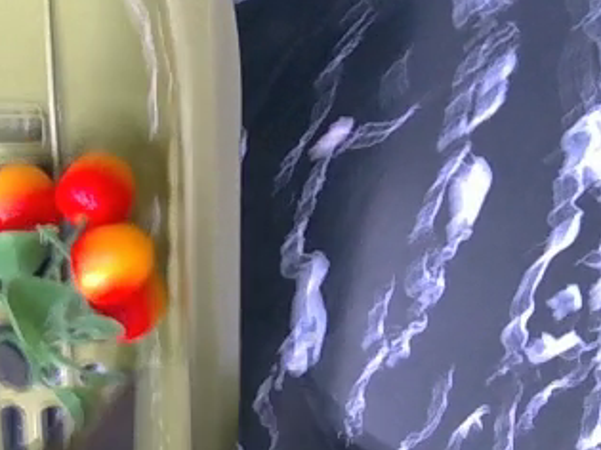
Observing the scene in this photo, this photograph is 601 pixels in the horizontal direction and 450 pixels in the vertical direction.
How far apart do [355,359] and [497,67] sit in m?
0.128

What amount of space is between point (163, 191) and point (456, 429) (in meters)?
0.169

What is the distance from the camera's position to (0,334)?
0.262 metres

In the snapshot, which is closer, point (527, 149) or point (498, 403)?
point (527, 149)

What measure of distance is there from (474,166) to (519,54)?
1.75 inches

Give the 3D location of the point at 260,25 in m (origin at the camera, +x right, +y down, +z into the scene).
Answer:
(-0.015, -0.073, 0.281)

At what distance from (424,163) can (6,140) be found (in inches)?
6.18

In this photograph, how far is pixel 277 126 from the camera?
0.288 m

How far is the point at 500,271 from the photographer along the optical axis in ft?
1.037

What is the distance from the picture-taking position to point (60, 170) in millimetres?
255

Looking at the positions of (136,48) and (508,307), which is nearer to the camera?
(136,48)

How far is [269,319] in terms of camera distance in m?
0.307

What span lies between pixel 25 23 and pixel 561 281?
0.757ft

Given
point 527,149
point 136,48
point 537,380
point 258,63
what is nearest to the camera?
point 136,48

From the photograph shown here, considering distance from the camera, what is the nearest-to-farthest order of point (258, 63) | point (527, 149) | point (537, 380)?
point (258, 63) → point (527, 149) → point (537, 380)

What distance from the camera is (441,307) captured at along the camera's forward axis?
31.6cm

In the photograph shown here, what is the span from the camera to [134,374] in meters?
0.275

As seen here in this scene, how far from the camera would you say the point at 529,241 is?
1.032 feet

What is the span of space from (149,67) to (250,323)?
0.112 meters

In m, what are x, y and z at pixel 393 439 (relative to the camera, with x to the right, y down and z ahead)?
(0.041, 0.094, 0.327)

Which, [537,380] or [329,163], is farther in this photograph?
[537,380]

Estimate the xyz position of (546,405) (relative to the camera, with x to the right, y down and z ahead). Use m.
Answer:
(0.107, 0.079, 0.333)

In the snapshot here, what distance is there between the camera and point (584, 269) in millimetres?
321
